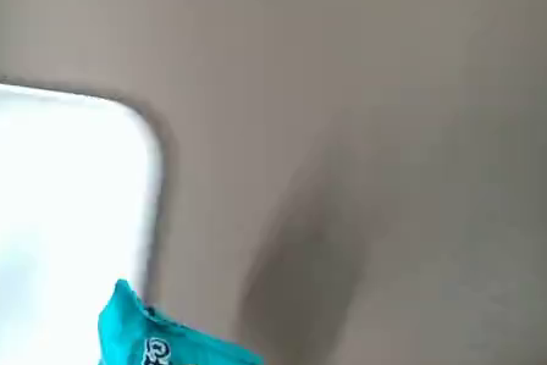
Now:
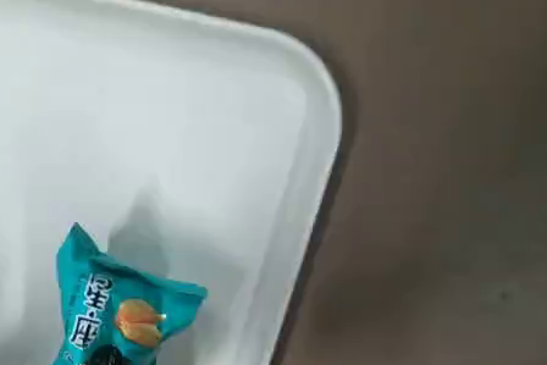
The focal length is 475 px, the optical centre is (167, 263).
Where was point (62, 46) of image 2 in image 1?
[36, 146]
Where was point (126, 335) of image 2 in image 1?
moved
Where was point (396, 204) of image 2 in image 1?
[271, 240]
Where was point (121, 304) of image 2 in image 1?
moved
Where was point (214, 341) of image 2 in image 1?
hidden
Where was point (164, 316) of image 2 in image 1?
moved
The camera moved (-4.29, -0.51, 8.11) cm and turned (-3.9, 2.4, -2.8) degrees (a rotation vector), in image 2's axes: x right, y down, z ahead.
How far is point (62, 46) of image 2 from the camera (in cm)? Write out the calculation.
Match in image 1: (36, 146)
Lens distortion: small
Corrected for the turn = (36, 146) rotated by (3.9, -2.4, 2.8) degrees = (18, 102)
Shift in y = 102 − 46 = 56 px
Pixels from centre = 102 − 263 = -161 px
Depth = (focal length × move down − pixels from centre × move ahead) / shift = (475 × (-0.51) − (-161) × 8.11) / 56 = (-242.25 − (-1305.71)) / 56 = 1063.46 / 56 = 19.0 cm
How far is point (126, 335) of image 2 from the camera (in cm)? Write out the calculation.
Match in image 1: it moved, so can't triangulate
Depth ≈ 16.7 cm
